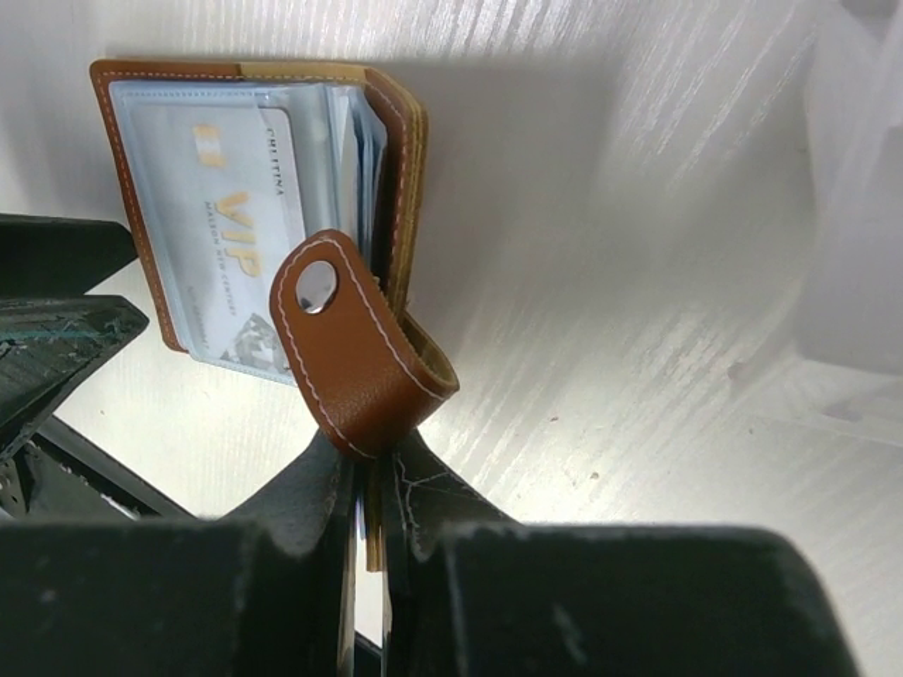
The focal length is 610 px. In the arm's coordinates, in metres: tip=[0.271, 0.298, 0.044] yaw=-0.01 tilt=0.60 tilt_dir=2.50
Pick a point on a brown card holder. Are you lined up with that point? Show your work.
Brown card holder: pixel (376, 380)
Going straight down, the gripper lands at: (432, 339)
Offset right in the image: about 0.019 m, ignoring height (the point only appears left of the landing spot because of the viewpoint)
Offset up in the image: about 0.033 m, ignoring height (the point only appears below the landing spot because of the viewpoint)
Image right, in the arm's axes = (cos(yaw), sin(yaw)) = (cos(-0.01), sin(-0.01)) = (1.000, -0.010)
Image up, in the arm's axes = (-sin(yaw), cos(yaw)) = (0.010, 1.000)
Move = offset right * image right + offset up * image up = 0.019 * (1.000, -0.010) + 0.033 * (0.010, 1.000) = (0.019, 0.033) m
Target = tip + move = (0.271, 0.298) + (0.019, 0.033) = (0.290, 0.331) m
Length of the move = sqrt(0.019^2 + 0.033^2) = 0.038 m
Lined up (within 0.02 m)? 0.038 >= 0.02, so no
